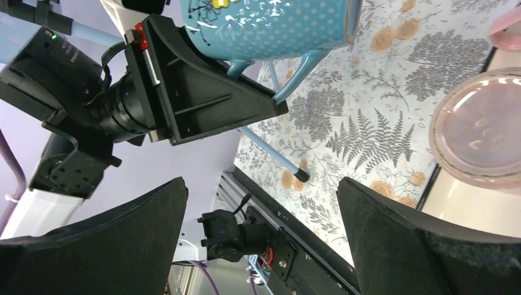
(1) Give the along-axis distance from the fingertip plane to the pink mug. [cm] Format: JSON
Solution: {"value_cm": 15.7}
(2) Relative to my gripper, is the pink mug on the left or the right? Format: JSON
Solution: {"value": "right"}
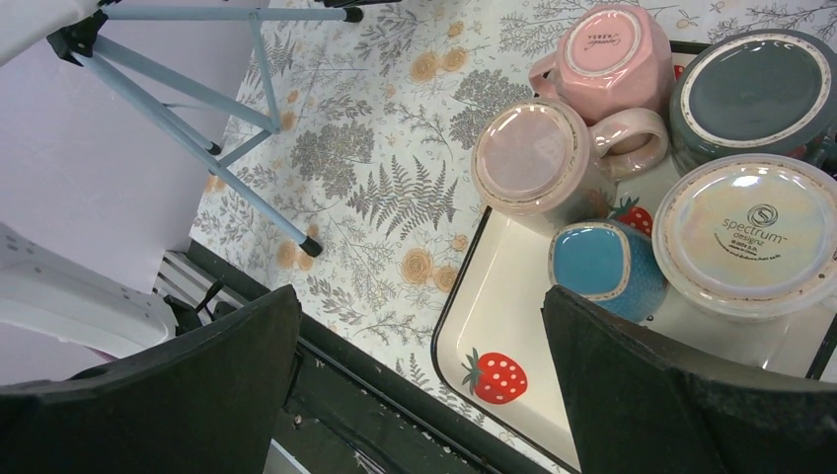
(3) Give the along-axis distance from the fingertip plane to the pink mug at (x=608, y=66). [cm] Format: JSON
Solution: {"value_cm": 18.2}
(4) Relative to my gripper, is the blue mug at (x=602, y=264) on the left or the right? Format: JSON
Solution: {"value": "right"}
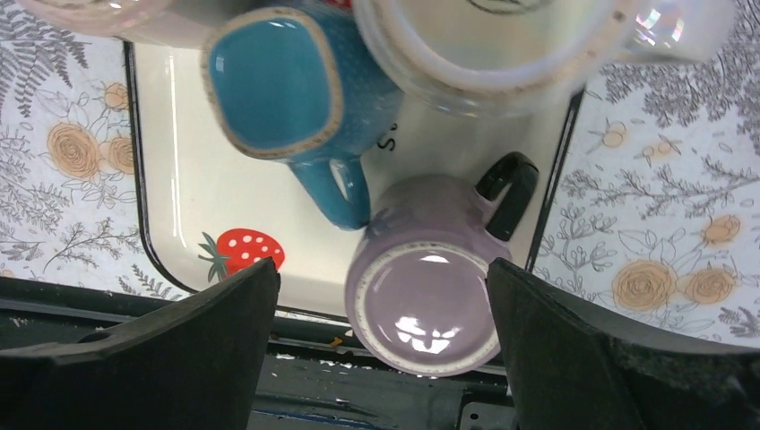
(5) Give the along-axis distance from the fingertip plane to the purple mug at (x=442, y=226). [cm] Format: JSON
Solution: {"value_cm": 2.7}
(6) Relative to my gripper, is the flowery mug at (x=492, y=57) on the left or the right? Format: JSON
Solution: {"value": "right"}
